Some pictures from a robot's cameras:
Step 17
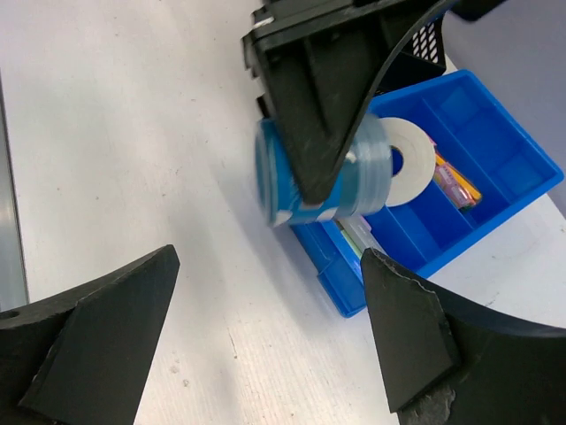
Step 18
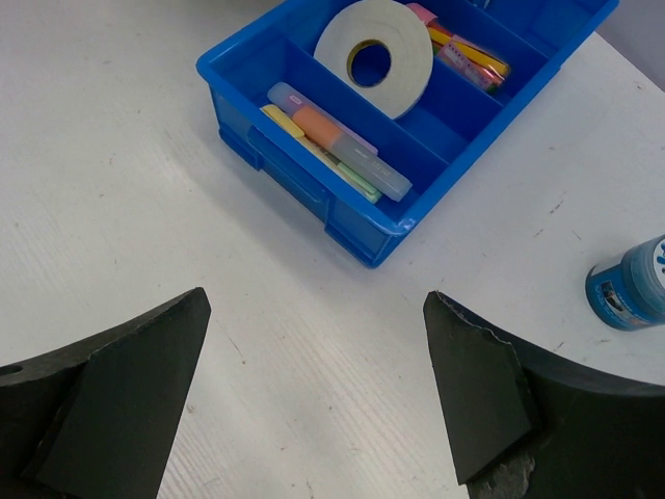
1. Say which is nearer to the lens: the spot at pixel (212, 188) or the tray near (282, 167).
The tray near (282, 167)
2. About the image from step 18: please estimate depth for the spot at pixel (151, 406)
Approximately 10.5 centimetres
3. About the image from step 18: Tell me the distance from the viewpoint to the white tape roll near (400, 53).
Approximately 34.9 centimetres
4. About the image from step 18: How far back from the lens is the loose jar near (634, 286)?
Approximately 31.0 centimetres
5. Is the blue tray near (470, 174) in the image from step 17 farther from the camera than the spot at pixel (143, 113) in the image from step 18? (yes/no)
Yes
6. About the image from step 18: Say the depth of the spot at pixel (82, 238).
Approximately 32.2 centimetres
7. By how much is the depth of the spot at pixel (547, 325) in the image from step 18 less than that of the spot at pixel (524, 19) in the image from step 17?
18.5 centimetres
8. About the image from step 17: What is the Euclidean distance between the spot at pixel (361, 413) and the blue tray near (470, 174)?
Approximately 32.1 centimetres
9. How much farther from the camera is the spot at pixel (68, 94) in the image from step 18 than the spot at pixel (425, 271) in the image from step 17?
4.8 centimetres
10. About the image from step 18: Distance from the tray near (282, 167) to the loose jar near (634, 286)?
Approximately 28.4 centimetres
